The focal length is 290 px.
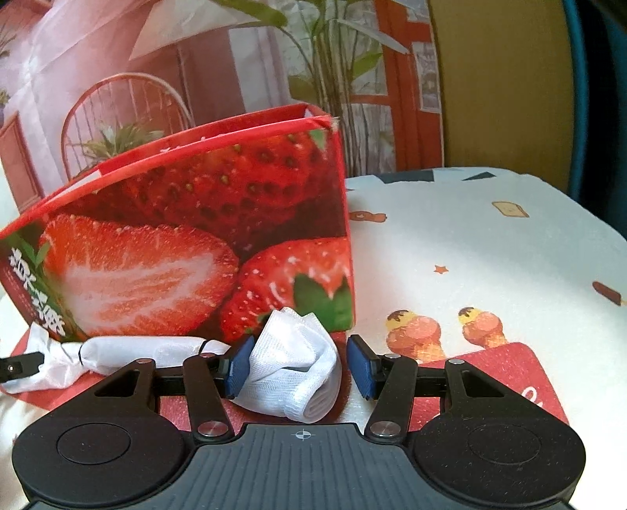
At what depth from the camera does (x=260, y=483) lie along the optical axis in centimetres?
4.1

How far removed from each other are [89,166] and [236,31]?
0.49 m

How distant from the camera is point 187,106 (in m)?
0.50

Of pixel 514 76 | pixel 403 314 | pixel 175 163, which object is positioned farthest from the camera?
pixel 514 76

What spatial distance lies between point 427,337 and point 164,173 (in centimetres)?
17.7

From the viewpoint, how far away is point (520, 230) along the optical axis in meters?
0.24

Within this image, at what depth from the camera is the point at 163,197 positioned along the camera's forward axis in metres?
0.13

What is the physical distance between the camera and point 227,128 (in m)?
0.31

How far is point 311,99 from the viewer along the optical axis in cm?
49.7

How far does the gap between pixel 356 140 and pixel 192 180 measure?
495 mm

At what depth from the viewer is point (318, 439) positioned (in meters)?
0.06

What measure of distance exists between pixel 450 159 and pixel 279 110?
0.42 m

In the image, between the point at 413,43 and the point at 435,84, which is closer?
the point at 413,43

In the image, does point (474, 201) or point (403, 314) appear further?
point (474, 201)

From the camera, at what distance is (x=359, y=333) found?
0.607ft

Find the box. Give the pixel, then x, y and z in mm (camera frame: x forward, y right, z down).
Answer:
(188, 251), at (149, -60, -12)

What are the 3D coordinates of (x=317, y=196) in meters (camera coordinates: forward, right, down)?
(0.134, 0.008, -0.036)

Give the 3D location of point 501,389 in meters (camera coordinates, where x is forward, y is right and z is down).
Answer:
(0.063, 0.057, 0.033)
